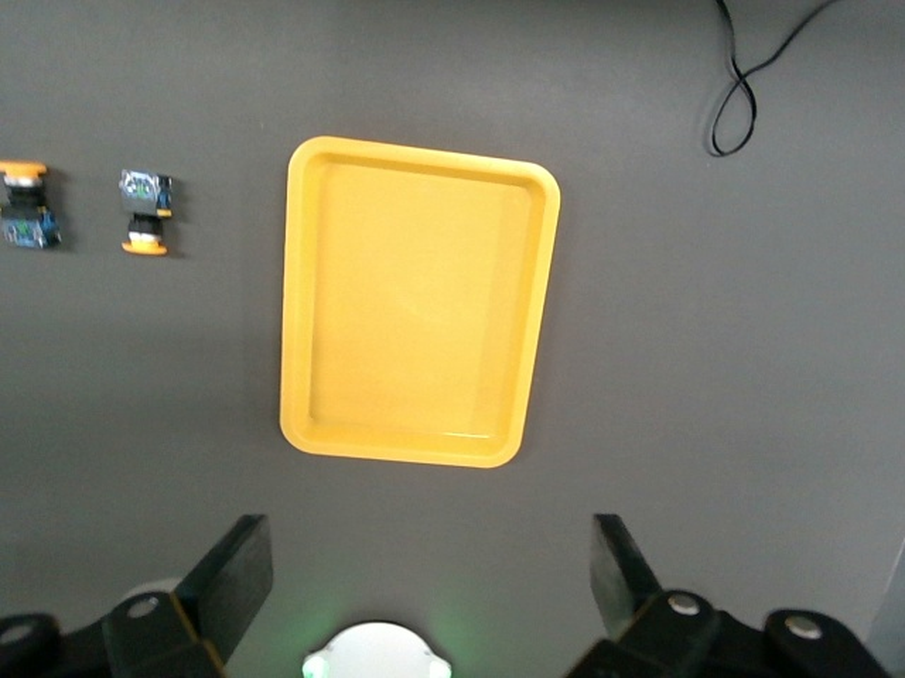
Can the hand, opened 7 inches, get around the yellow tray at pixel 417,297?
no

